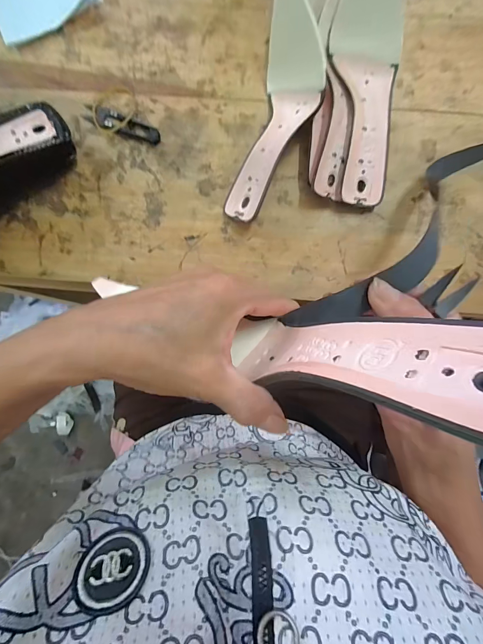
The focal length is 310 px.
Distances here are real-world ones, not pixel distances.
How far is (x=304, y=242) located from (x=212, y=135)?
0.17 metres

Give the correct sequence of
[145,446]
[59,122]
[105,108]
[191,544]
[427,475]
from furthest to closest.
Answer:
[105,108], [59,122], [145,446], [427,475], [191,544]

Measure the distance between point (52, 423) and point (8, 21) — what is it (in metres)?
0.97

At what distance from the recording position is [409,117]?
375 mm

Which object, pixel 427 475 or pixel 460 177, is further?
pixel 460 177

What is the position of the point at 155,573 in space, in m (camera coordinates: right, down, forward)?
(-0.044, 0.130, 0.161)

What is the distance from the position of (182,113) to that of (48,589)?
1.466ft

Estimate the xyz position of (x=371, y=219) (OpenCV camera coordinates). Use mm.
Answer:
(153, -120, 368)

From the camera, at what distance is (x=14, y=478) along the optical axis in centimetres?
105.6

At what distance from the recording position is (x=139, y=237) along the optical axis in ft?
1.24

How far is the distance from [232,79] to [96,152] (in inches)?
7.40

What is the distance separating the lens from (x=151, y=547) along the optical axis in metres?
0.17

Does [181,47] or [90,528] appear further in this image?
[181,47]

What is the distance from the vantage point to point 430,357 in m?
0.12

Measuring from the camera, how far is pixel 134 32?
38.7 cm

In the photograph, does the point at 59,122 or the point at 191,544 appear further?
the point at 59,122

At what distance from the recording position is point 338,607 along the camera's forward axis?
6.23 inches

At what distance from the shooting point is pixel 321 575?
0.541 feet

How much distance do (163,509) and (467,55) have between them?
1.858 feet

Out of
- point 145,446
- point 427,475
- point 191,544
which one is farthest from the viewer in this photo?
point 145,446

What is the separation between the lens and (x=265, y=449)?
27.6 cm

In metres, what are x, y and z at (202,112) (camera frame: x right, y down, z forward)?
(-0.047, -0.255, 0.380)

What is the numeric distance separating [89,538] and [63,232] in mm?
334
